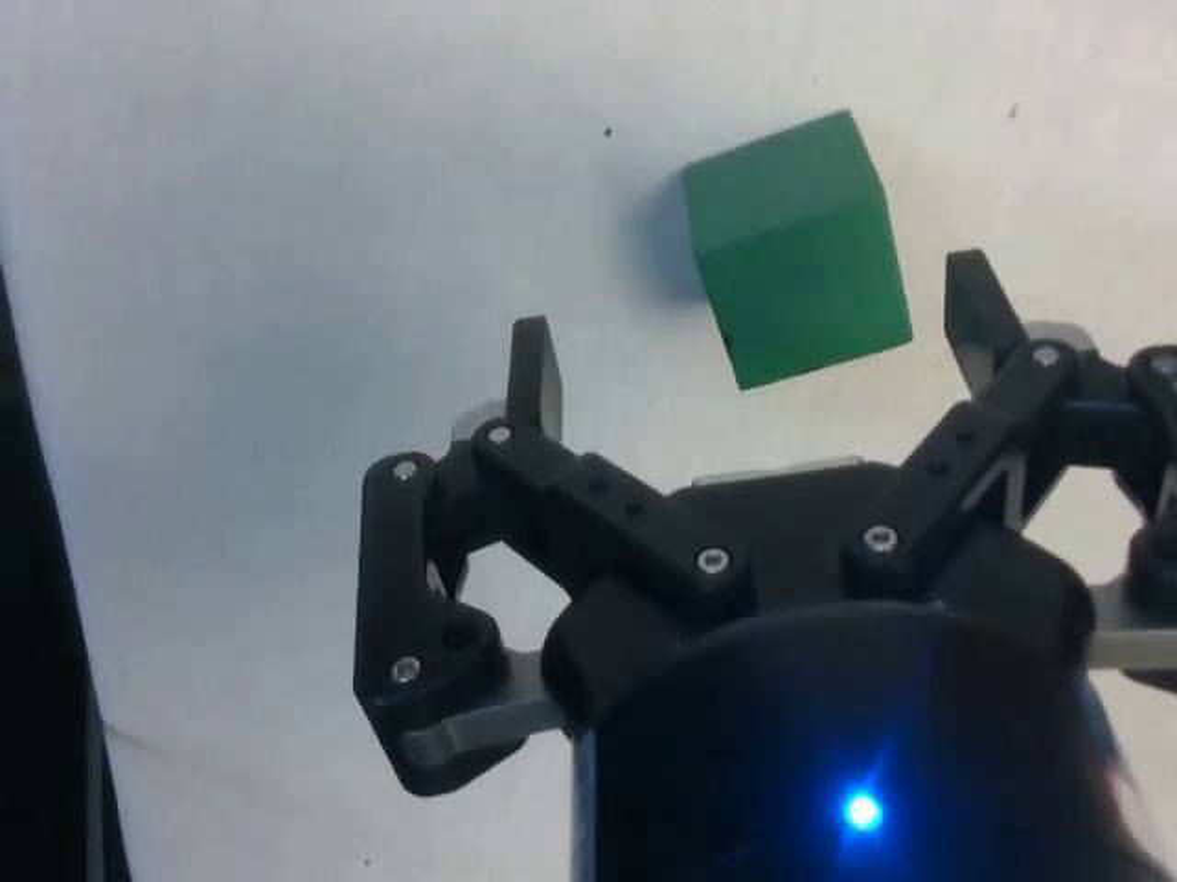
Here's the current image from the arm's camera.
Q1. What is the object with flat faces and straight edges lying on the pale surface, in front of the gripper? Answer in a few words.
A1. a green block

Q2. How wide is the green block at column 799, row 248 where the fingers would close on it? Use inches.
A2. It's about 1.9 inches across.

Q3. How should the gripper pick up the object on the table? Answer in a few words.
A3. Grip it by two opposite sides

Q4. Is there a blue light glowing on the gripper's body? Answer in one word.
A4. Yes

